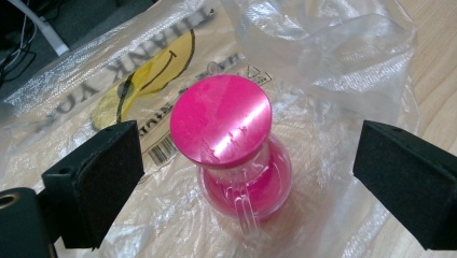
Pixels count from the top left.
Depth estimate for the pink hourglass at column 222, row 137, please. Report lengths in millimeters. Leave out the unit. 92
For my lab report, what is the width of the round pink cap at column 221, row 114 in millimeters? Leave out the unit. 42
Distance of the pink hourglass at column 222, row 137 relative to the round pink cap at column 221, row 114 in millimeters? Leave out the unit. 10
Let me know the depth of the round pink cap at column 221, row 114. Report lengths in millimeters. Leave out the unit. 97
